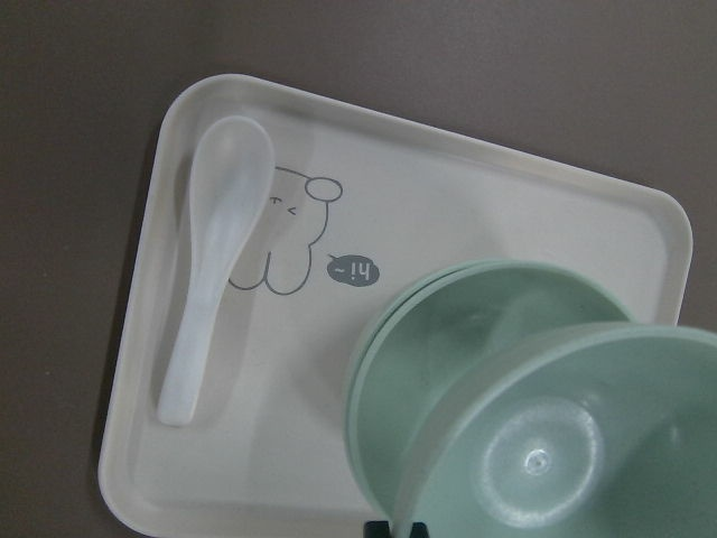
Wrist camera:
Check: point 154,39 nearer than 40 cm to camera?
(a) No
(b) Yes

(b)

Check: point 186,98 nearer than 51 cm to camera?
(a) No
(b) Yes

(b)

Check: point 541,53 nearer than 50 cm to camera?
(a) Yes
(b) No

(a)

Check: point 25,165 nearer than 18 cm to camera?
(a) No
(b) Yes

(a)

